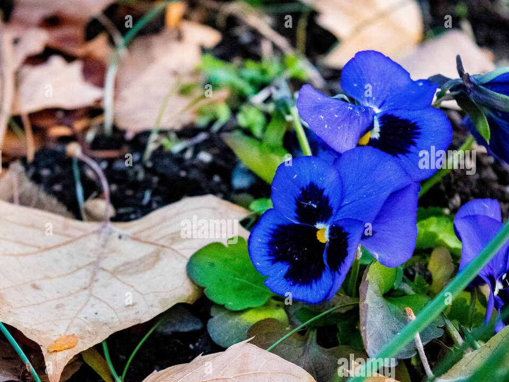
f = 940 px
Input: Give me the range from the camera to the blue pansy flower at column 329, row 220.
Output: 310 millimeters
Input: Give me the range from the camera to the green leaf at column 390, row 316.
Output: 310 millimeters
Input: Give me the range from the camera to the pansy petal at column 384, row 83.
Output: 319 millimeters
